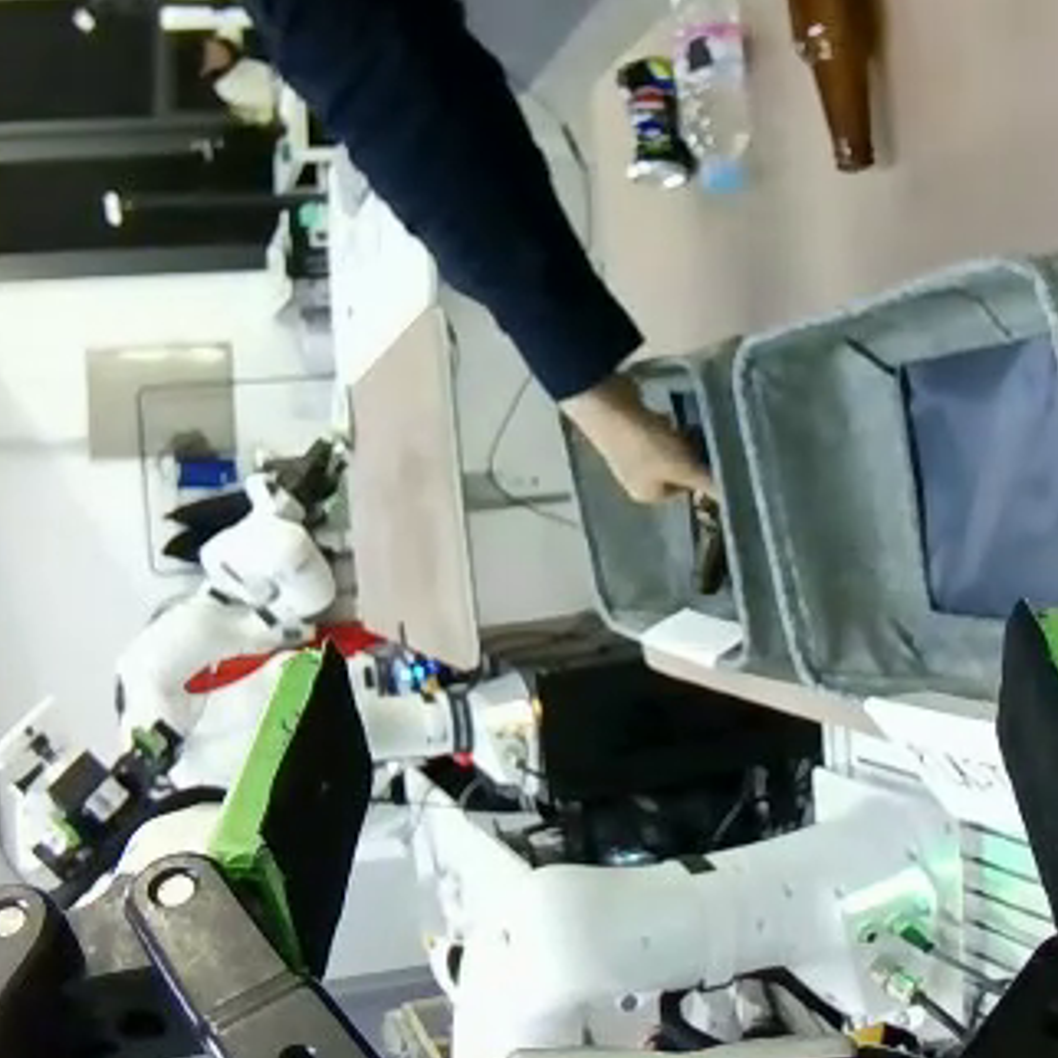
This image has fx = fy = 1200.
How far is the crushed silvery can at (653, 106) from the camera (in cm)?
103.6
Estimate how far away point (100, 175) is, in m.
5.443
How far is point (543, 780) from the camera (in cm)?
184.3
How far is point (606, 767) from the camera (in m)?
1.894
